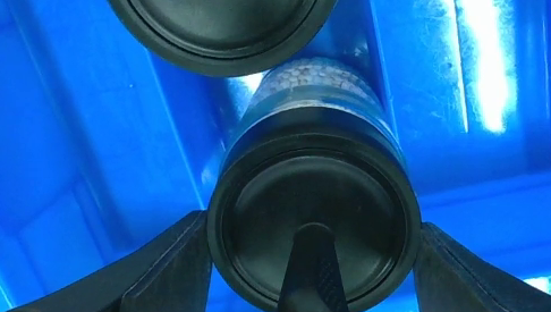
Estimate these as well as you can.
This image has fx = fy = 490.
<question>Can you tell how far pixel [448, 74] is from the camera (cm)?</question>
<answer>around 23.1 cm</answer>
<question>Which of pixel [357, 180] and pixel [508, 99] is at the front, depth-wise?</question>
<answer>pixel [357, 180]</answer>
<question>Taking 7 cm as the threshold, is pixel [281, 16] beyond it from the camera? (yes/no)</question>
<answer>yes</answer>
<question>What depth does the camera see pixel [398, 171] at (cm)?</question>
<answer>around 12.7 cm</answer>
